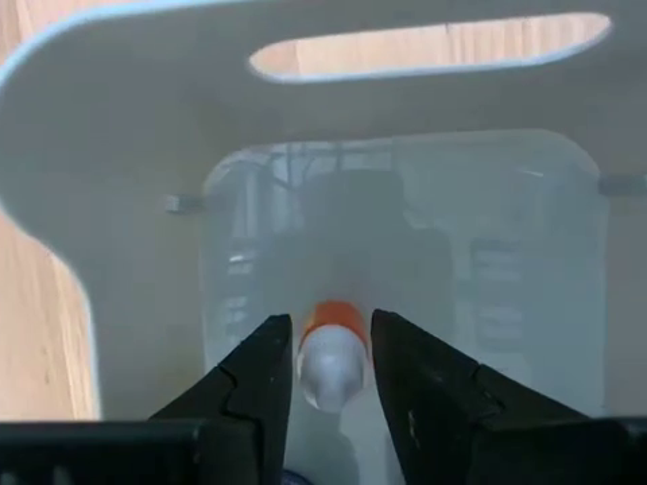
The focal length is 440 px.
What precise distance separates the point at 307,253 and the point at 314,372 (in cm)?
4.4

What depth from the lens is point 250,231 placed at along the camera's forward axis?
132 millimetres

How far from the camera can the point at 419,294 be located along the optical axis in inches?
5.15

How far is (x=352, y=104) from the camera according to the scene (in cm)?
11.9

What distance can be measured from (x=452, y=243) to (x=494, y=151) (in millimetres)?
28

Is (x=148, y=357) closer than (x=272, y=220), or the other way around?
(x=148, y=357)

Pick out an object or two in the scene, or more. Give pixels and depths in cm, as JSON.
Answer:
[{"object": "small orange food coloring bottle", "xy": [333, 353], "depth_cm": 9.7}]

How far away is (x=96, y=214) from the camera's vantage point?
8.9 cm

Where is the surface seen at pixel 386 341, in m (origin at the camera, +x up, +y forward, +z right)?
(-0.021, 0.095, 0.013)

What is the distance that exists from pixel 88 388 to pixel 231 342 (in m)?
0.054

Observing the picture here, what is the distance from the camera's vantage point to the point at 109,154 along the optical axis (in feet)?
0.291

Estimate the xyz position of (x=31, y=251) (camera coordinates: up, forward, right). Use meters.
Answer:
(-0.003, 0.138, -0.098)

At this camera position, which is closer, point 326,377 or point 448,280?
point 326,377

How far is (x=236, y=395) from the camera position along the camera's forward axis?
64 millimetres

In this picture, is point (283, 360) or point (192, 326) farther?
point (192, 326)

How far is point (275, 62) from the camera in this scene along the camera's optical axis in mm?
129

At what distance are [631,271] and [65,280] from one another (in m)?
0.171

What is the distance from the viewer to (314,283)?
133 mm
